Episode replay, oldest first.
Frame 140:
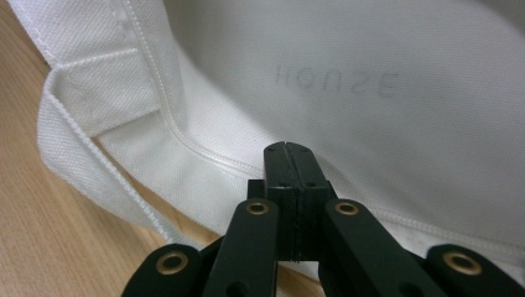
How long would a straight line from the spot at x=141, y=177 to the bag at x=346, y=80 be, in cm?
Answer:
About 9.2 cm apart.
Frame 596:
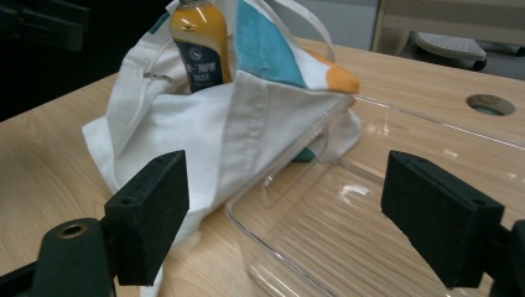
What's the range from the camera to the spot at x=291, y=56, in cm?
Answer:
About 23.0 cm from the camera.
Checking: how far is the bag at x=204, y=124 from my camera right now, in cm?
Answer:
The camera is 27.3 cm from the bag at x=204, y=124.
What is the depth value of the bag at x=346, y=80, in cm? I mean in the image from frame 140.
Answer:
Maybe 11.6 cm.
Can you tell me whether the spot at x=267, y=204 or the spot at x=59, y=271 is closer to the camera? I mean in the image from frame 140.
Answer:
The spot at x=267, y=204 is closest.
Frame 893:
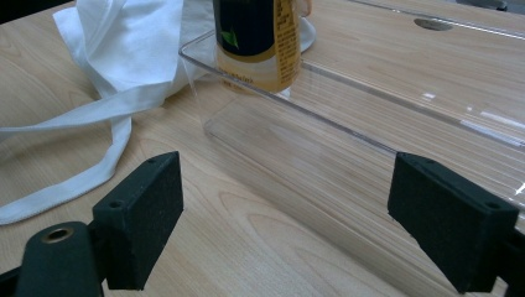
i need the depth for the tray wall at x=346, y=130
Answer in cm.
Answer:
Close to 12.9 cm.
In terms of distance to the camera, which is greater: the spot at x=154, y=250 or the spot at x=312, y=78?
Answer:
The spot at x=312, y=78 is further away.
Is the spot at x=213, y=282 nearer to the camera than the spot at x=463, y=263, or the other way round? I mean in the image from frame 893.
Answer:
The spot at x=463, y=263 is closer to the camera.
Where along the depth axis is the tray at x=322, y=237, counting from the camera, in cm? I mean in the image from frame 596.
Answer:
It's about 22.1 cm away.
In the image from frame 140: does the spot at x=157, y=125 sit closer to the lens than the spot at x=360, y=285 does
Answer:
No
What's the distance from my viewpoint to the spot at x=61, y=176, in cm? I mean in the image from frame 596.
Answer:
The camera is 30.2 cm from the spot at x=61, y=176.
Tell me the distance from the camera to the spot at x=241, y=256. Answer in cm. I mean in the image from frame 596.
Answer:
The camera is 21.4 cm from the spot at x=241, y=256.
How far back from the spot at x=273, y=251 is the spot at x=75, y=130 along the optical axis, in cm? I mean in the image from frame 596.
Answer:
Around 16.1 cm deeper.
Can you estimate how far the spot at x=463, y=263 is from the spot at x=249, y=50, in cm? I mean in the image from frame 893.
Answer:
I'd say 14.9 cm.
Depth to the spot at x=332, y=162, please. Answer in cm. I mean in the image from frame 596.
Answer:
Roughly 28.2 cm from the viewpoint.
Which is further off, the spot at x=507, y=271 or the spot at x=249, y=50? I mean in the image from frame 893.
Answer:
The more distant is the spot at x=249, y=50.
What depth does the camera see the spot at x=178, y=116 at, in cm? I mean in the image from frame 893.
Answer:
The camera is 26.0 cm from the spot at x=178, y=116.
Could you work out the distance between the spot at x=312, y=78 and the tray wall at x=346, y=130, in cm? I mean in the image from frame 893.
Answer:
It's about 17.9 cm.
